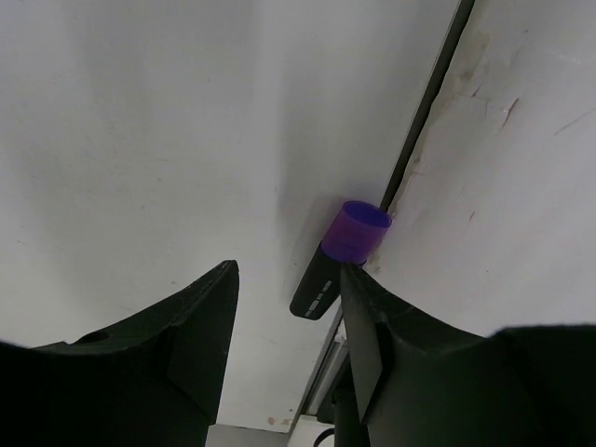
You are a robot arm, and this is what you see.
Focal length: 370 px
[INFO] shallower of the point at (245, 312) and the point at (238, 245): the point at (238, 245)
[INFO] the point at (162, 332) distance to camera: 3.0 in
[INFO] d_depth(the point at (429, 118), the point at (393, 333)): 2.9 in
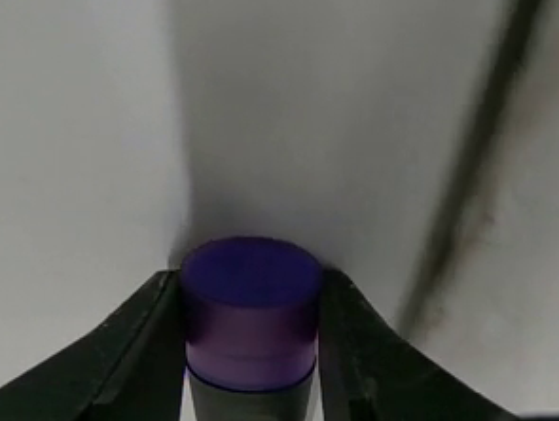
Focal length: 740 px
[INFO] shallower of the point at (84, 222) and the point at (510, 135): the point at (510, 135)
[INFO] the point at (237, 135) distance to camera: 4.7 in
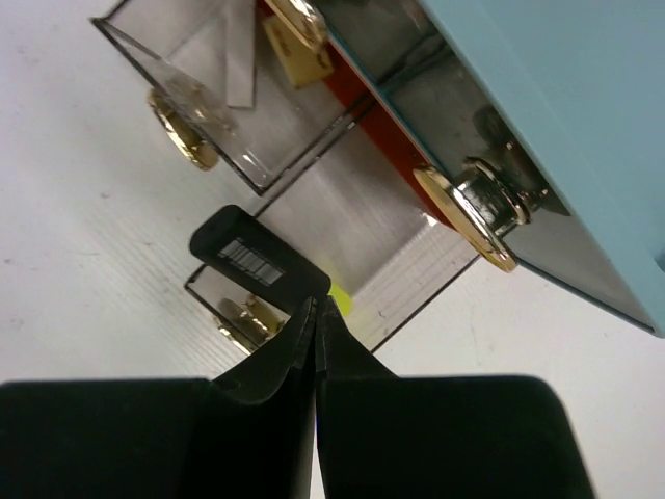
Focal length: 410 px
[INFO] the point at (586, 198) distance to camera: 3.3 in
